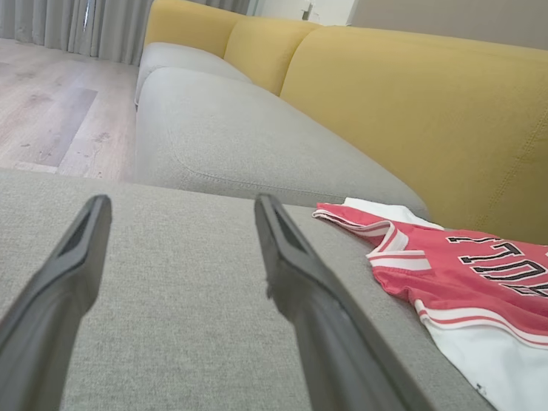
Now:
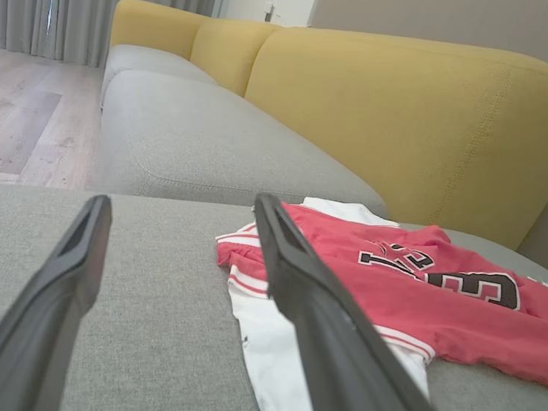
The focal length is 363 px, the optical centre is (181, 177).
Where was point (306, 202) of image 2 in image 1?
[347, 203]
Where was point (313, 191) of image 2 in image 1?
[354, 192]
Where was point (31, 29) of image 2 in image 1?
[68, 27]
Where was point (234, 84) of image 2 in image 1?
[270, 83]
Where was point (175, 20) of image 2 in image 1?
[210, 18]
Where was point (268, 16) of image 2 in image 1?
[305, 14]
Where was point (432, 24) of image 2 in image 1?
[481, 23]
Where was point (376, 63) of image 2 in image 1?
[422, 64]
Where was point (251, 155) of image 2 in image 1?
[290, 154]
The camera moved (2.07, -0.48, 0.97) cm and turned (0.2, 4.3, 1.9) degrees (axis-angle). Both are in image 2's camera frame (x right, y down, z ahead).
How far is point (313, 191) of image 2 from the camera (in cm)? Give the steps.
In image 1: (354, 192)
Lens distortion: small
Without the rotation = (354, 192) rotated by (-0.2, -4.3, -1.9) degrees = (322, 188)
Shift in x = 322 - 313 = 9 px, too small to triangulate
Depth by eye ≈ 68.0 cm
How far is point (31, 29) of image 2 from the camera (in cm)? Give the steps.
In image 1: (68, 27)
Lens distortion: small
Without the rotation = (68, 27) rotated by (-0.2, -4.3, -1.9) degrees = (32, 29)
Shift in x = 32 - 31 = 1 px, too small to triangulate
Depth by eye ≈ 323.9 cm
